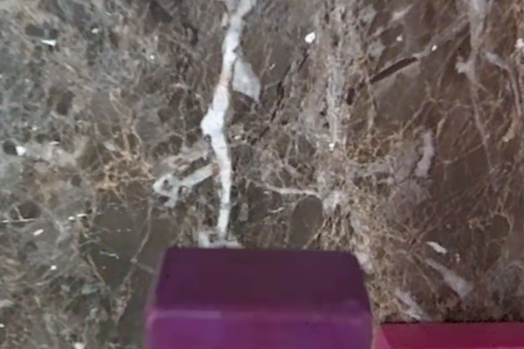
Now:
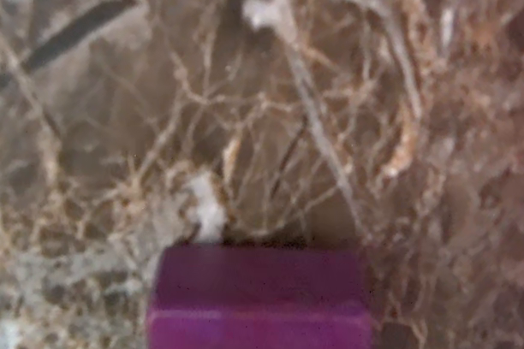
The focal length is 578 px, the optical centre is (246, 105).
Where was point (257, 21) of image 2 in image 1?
[459, 70]
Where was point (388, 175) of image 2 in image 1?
[504, 141]
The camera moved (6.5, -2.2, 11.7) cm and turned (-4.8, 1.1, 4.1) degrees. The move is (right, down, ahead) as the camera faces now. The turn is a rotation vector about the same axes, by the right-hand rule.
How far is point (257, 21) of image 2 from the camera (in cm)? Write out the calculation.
Same point in image 1: (459, 70)
Lens distortion: small, but non-square pixels can throw off triangulation
Depth: about 7.7 cm
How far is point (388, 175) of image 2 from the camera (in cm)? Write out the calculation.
Same point in image 1: (504, 141)
Lens distortion: small
Without the rotation = (504, 141) rotated by (4.8, -1.1, -4.1) degrees = (491, 74)
Disparity in x = 491 - 388 = 103 px
Pixels from centre = 491 - 246 = 245 px
Depth = (focal length * move right - pixels from centre * move ahead) / disparity = (578 * 6.5 - 245 * 11.7) / 103 = (3757 - 2866.5) / 103 = 890.5 / 103 = 8.6 cm
